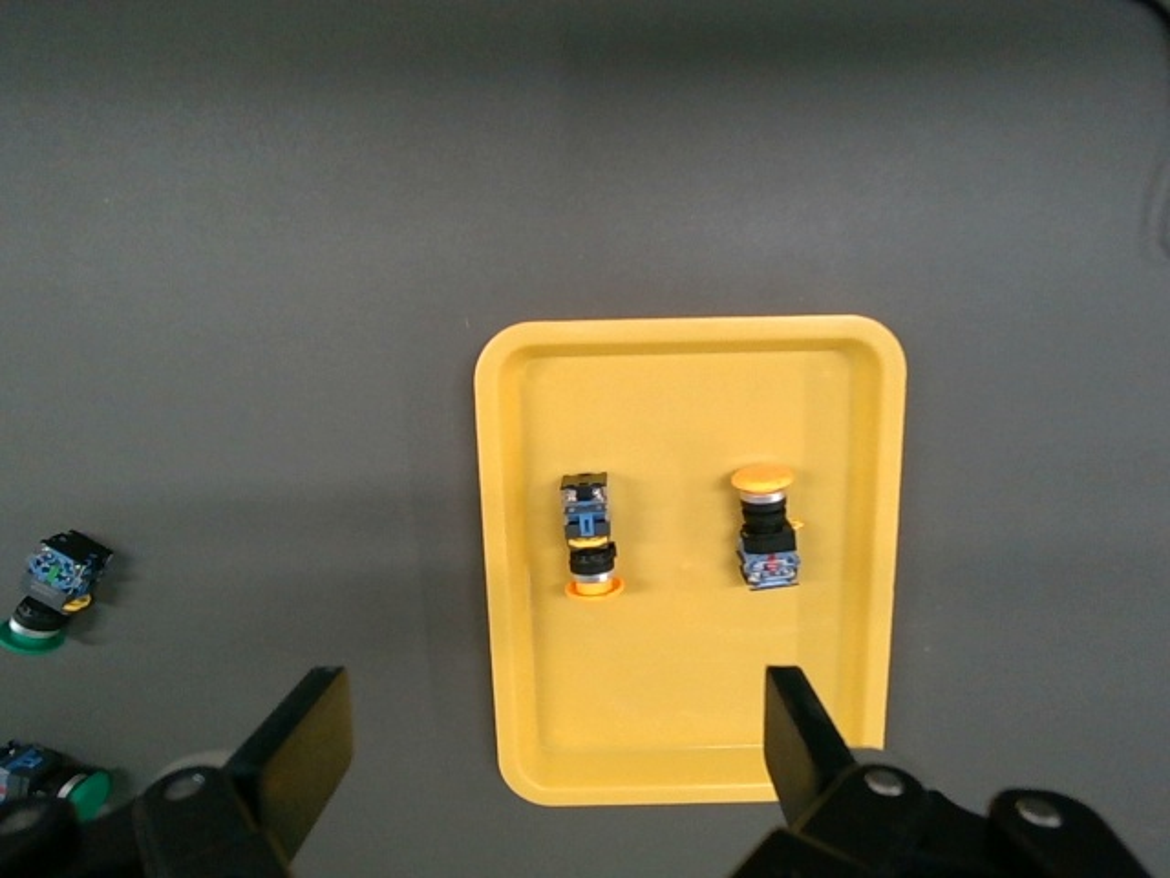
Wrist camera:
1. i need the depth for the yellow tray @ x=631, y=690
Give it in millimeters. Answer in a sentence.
In camera coordinates, the yellow tray @ x=631, y=690 has a depth of 510 millimeters.
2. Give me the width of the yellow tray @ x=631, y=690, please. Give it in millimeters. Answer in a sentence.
The physical width of the yellow tray @ x=631, y=690 comes out to 265 millimeters.
